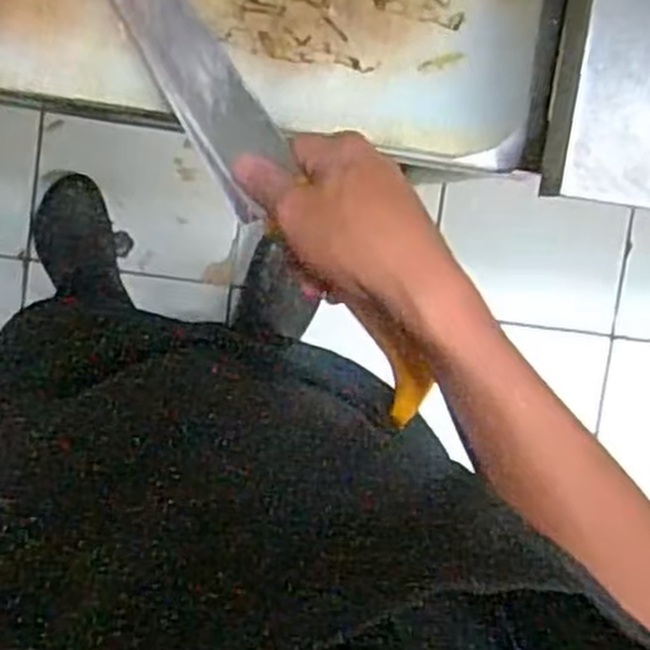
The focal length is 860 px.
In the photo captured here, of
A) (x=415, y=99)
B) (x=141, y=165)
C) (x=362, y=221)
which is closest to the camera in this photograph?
(x=362, y=221)

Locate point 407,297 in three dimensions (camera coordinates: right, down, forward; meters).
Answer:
(0.038, -0.013, 0.388)

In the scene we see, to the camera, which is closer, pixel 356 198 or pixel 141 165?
pixel 356 198

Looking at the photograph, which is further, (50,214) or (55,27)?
(50,214)

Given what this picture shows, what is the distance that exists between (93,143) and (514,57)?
35.59 inches

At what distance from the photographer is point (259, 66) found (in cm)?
50.0

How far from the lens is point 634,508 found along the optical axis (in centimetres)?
38.2

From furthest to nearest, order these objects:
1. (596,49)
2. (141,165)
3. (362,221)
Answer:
(141,165)
(596,49)
(362,221)

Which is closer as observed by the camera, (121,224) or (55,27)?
(55,27)

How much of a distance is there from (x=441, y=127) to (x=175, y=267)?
877 millimetres

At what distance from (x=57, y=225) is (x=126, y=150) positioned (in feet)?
0.524

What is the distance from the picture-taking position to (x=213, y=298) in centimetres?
133.8

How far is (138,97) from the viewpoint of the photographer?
1.625 ft

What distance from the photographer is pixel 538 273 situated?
1.649 metres

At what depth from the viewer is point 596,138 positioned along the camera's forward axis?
462 millimetres

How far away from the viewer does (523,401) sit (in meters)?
0.378

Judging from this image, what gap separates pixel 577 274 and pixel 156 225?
0.759m

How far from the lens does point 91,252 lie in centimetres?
132.0

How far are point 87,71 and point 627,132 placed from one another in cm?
30.6

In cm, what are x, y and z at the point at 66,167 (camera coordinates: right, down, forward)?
(-39.1, -23.8, 129.2)

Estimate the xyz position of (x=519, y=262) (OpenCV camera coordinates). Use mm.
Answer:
(386, -125, 1689)

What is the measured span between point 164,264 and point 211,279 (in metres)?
0.078

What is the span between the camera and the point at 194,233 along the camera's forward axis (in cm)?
132.1
